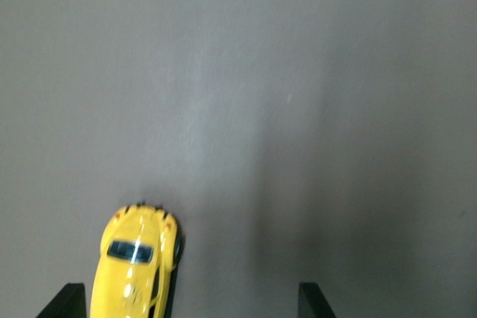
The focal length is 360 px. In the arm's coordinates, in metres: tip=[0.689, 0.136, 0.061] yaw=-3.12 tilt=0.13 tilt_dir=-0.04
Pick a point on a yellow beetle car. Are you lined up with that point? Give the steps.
Yellow beetle car: at (141, 240)
Going straight down, the gripper lands at: (213, 242)
Offset right in the image ≈ -0.038 m
Offset up in the image ≈ 0.009 m
Image right, in the arm's axes = (cos(yaw), sin(yaw)) = (cos(-3.12), sin(-3.12)) = (-1.000, -0.022)
Image up, in the arm's axes = (-sin(yaw), cos(yaw)) = (0.022, -1.000)
Move = offset right · image right + offset up · image up = -0.038 · (-1.000, -0.022) + 0.009 · (0.022, -1.000) = (0.038, -0.008) m
New position = tip + move = (0.689, 0.136) + (0.038, -0.008) = (0.727, 0.128) m
Distance to move = √(0.038² + (-0.008)²) = 0.039 m
Lined up (within 0.02 m)? 0.039 ≥ 0.02, so no
